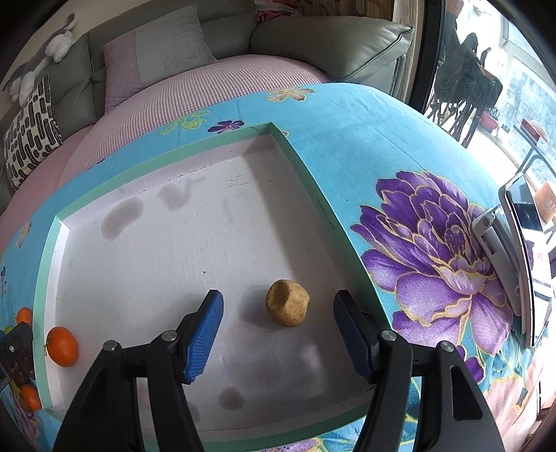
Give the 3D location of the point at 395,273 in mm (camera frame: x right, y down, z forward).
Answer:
(83, 23, 130)

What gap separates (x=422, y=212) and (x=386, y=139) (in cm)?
10.7

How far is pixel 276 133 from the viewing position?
0.600 feet

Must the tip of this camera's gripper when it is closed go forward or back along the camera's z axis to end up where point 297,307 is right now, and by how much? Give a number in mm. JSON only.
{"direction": "back", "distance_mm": 24}

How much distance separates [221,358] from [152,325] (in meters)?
0.056

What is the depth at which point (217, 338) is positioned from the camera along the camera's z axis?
11.8cm

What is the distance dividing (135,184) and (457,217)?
324mm

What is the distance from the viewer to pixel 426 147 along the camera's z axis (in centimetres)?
19.5

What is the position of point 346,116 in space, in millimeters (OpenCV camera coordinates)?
(92, -163, 239)

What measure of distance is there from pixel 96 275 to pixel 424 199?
1.018 ft

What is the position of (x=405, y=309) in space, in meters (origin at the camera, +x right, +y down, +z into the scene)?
(0.086, 0.047, 0.118)

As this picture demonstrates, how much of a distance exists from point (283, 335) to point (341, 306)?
0.040 m

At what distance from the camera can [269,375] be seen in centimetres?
10.5

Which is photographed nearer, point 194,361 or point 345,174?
point 194,361

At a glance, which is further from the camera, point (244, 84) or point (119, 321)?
point (244, 84)

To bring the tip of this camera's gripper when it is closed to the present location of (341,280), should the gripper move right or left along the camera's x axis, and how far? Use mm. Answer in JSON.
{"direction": "right", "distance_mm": 40}

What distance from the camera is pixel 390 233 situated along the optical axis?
0.144 m

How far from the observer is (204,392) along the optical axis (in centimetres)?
10.0

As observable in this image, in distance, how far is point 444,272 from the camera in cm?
12.6

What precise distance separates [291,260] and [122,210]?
0.606ft

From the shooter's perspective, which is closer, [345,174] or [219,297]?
[219,297]

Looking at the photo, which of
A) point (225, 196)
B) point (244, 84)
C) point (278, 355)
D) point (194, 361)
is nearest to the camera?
point (194, 361)

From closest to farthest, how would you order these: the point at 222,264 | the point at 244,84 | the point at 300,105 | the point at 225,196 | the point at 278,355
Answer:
the point at 278,355 → the point at 222,264 → the point at 225,196 → the point at 300,105 → the point at 244,84

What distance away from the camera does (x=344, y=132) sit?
216mm

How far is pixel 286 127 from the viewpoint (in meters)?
0.231

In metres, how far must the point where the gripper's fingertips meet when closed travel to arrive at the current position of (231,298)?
0.030

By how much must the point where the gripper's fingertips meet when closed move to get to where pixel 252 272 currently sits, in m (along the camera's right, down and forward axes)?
(-0.017, -0.015, 0.010)
